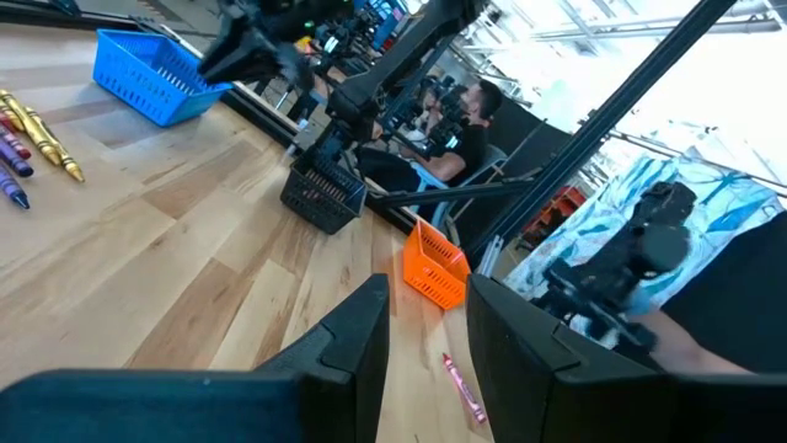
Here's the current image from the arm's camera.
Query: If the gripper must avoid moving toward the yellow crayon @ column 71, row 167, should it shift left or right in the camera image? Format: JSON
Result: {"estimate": "right"}
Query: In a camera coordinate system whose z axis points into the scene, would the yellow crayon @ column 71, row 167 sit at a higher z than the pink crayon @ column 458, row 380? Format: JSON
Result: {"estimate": "no"}
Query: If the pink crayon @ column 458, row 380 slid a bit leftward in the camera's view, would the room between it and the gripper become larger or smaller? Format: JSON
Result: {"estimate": "smaller"}
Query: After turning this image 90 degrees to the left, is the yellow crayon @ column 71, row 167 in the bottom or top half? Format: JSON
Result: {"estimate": "bottom"}
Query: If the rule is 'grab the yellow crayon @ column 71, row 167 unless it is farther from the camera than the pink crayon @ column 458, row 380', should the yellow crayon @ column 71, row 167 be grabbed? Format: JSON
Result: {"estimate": "yes"}
